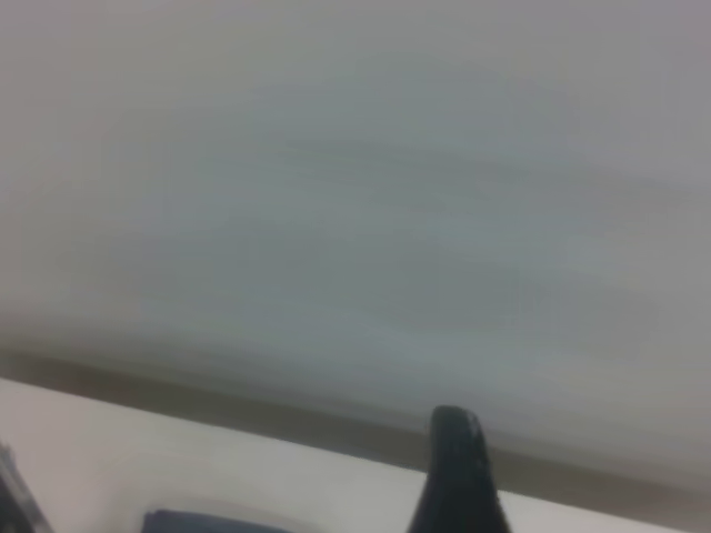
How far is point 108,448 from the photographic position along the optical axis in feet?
1.991

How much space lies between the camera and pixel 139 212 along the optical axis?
1.744 feet

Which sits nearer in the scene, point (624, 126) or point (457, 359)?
point (624, 126)

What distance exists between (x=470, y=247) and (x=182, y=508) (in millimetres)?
328

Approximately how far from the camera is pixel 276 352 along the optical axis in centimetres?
61.7

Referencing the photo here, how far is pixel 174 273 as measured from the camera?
1.876 feet

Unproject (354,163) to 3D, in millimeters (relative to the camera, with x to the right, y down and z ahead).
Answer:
(4, -75, 464)

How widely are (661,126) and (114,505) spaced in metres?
0.508

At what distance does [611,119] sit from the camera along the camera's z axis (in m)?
0.399

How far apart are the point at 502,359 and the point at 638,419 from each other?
0.421 feet

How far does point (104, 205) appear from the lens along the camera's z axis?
53.6cm

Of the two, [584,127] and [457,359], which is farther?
[457,359]

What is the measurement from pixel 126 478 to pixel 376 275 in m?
0.285

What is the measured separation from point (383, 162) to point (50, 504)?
1.335 ft

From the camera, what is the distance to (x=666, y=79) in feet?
1.240

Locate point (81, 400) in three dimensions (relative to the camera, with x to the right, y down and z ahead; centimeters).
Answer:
(-24.9, 11.9, 63.2)

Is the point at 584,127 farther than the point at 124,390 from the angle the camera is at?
No

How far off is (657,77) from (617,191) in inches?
3.11

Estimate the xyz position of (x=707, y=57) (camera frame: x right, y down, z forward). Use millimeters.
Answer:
(192, -116, 367)

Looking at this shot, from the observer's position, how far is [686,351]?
530 millimetres

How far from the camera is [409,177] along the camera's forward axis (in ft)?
1.517
